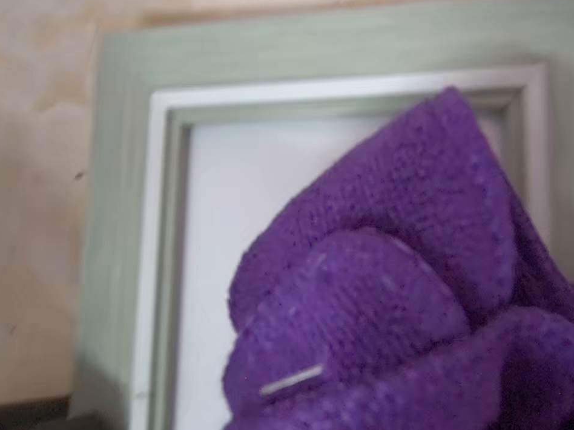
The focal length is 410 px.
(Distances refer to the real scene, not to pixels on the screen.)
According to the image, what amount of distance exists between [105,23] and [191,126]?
0.055 m

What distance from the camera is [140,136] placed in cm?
14.0

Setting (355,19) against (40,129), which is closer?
(355,19)

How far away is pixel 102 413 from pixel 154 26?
122 millimetres

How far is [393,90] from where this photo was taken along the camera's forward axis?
0.395ft

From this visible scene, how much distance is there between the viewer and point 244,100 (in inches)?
5.09

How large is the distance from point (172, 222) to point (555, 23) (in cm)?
12.6

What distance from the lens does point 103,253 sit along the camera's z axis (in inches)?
5.38

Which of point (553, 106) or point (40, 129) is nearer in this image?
point (553, 106)

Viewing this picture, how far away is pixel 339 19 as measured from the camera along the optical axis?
5.17 inches

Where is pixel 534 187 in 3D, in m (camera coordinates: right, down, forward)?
(0.069, -0.007, 0.110)

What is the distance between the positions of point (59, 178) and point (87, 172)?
0.48 inches

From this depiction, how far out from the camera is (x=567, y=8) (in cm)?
11.8

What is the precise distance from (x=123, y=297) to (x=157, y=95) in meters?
0.061

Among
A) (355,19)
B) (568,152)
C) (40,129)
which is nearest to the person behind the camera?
(568,152)

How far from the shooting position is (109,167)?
14.2 centimetres

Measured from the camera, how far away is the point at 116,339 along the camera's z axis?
0.421ft

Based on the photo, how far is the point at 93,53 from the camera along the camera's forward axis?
160 millimetres

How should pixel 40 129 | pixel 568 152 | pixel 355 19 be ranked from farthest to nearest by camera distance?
pixel 40 129 > pixel 355 19 > pixel 568 152

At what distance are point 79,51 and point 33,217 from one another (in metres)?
0.059

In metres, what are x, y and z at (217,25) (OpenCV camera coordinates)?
(-0.022, -0.057, 0.141)

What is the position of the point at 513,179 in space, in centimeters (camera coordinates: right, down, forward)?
(6.5, -0.9, 11.4)

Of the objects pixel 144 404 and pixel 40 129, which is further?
pixel 40 129
